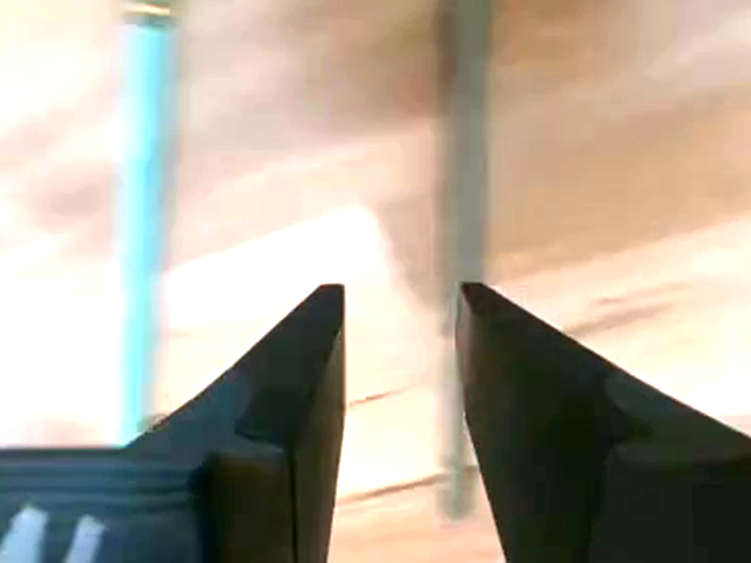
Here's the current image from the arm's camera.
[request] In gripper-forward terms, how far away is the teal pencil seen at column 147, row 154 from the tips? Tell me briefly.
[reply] 7.0 centimetres more.
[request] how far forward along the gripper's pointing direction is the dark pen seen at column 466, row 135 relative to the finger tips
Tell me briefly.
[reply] 5.5 centimetres more.
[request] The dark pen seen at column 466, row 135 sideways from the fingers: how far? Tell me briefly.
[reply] About 1.8 centimetres to the right, I think.
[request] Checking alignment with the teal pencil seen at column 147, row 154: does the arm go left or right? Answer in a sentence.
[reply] That's left.
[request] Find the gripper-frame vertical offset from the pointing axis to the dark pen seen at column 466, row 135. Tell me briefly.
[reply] 1.5 centimetres up in the tool frame.
